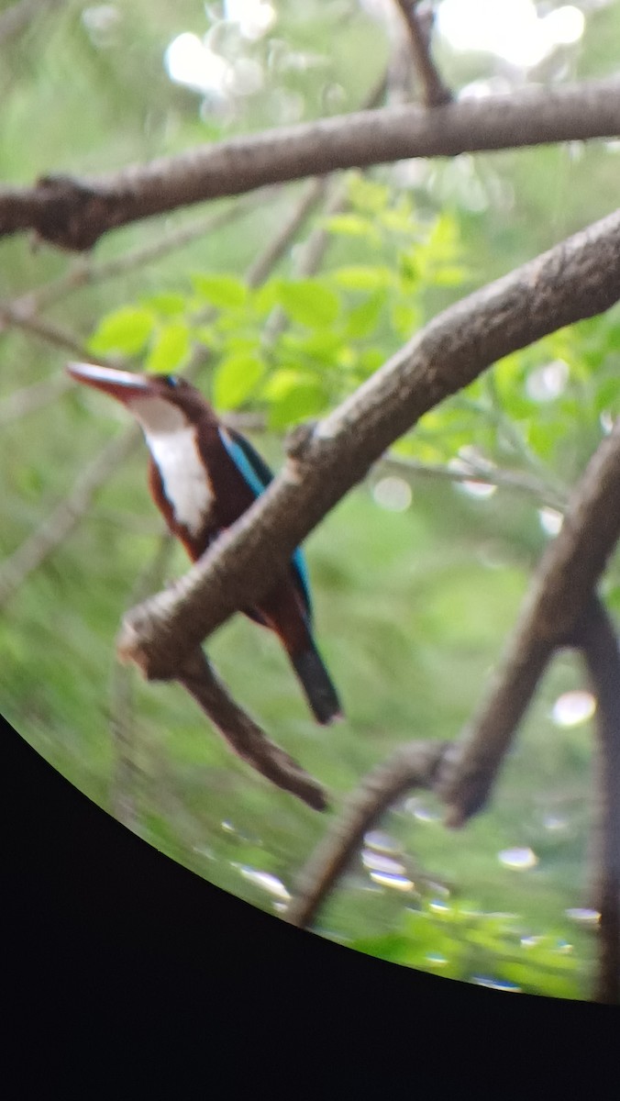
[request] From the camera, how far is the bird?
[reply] Approximately 85.1 cm.
